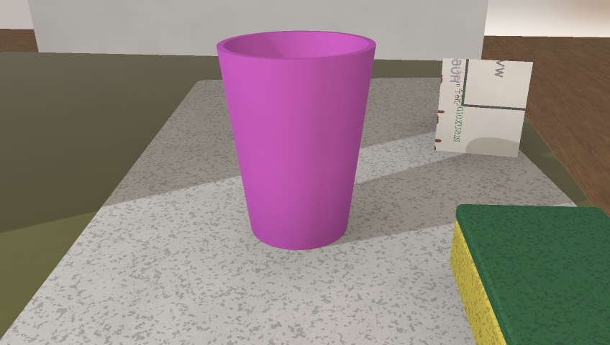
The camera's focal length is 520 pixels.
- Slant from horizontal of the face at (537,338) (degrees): 0
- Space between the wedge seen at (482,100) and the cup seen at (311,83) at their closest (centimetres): 10.4
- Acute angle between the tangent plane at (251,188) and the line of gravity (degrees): 7
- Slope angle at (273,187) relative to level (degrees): 83
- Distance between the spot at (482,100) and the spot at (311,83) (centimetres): 17.5
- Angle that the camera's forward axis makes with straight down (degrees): 66
